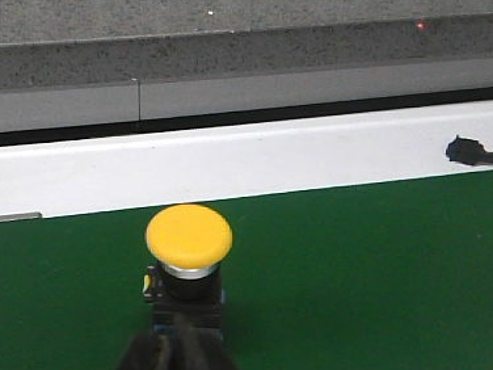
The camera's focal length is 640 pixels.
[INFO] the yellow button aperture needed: 3.9 cm
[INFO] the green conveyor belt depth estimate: 36.2 cm
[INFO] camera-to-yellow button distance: 29.5 cm
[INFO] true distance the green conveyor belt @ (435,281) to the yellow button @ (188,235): 15.8 cm
